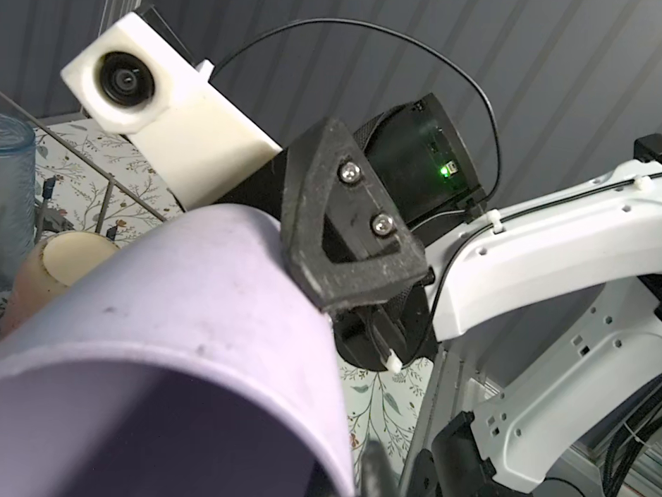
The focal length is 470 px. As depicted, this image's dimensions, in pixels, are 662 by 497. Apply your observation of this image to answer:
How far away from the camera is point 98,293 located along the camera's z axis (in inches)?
3.31

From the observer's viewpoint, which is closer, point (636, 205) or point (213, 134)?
point (213, 134)

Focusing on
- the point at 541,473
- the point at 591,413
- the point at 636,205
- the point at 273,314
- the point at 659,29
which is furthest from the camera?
the point at 659,29

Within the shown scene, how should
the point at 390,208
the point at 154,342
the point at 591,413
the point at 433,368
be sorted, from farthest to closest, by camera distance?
1. the point at 433,368
2. the point at 591,413
3. the point at 390,208
4. the point at 154,342

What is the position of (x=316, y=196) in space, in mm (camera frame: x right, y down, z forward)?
(-4, -15, 138)

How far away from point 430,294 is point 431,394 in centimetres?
43.5

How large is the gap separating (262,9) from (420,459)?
62.6 centimetres

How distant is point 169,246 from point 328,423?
50 millimetres

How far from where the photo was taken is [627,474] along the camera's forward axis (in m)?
0.761

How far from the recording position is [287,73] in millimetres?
725

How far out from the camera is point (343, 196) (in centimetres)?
16.7

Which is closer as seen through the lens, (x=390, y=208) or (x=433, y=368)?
(x=390, y=208)

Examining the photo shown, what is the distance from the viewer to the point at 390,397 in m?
0.658

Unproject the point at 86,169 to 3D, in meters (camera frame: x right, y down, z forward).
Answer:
(-0.369, -0.115, 0.725)

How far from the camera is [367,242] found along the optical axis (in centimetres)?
16.9

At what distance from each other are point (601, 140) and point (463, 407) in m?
0.396

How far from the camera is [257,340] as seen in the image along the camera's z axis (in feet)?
0.281

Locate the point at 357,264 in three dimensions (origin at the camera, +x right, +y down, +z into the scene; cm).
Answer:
(0.8, 0.4, 13.9)

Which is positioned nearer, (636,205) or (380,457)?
(380,457)

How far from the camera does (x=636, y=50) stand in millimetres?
547

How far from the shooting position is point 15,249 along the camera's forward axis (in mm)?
450

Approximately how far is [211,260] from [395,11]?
62.5cm

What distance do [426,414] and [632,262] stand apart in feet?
1.367
